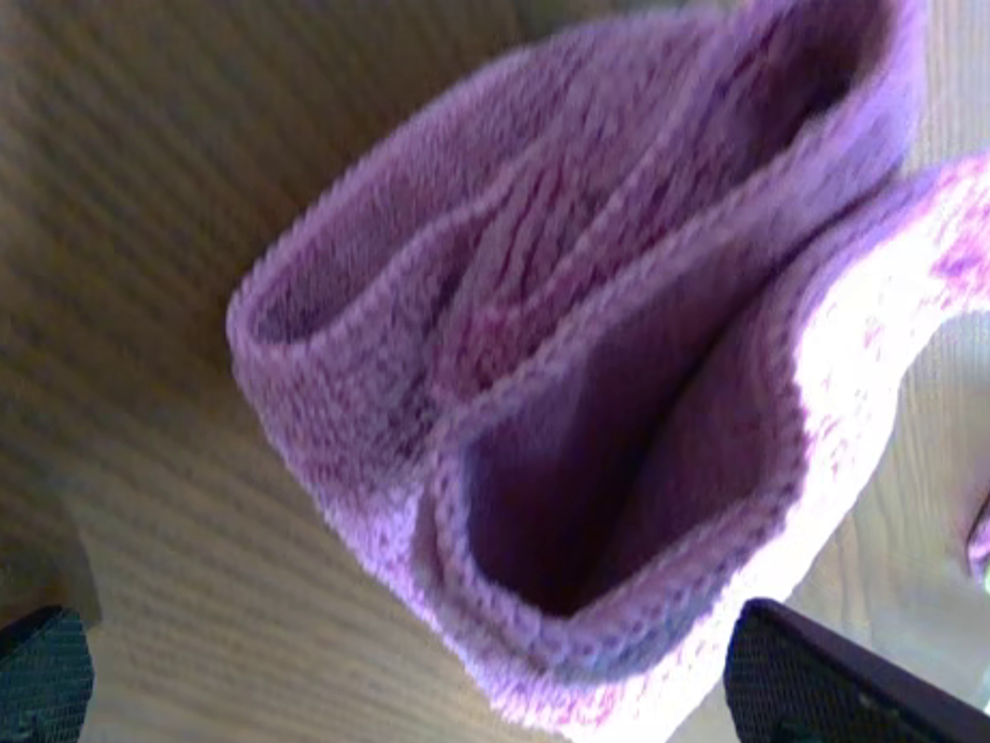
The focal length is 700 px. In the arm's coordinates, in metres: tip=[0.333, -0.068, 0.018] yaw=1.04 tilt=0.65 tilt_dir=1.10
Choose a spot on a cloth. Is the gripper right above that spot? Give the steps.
Cloth: pixel (577, 431)
Spot straight below the gripper: (274, 524)
Gap right in the image ~ 0.017 m
Gap up in the image ~ 0.032 m
Image right, in the arm's axes = (cos(yaw), sin(yaw)) = (cos(1.04), sin(1.04)) = (0.506, 0.862)
Image up, in the arm's axes = (-sin(yaw), cos(yaw)) = (-0.862, 0.506)
Move = gap right * image right + gap up * image up = 0.017 * (0.506, 0.862) + 0.032 * (-0.862, 0.506) = (-0.019, 0.031) m
New position = tip + move = (0.333, -0.068) + (-0.019, 0.031) = (0.314, -0.037) m
Length of the move = sqrt((-0.019)**2 + 0.031**2) = 0.036 m
Lined up (within 0.02 m)? 0.036 >= 0.02, so no
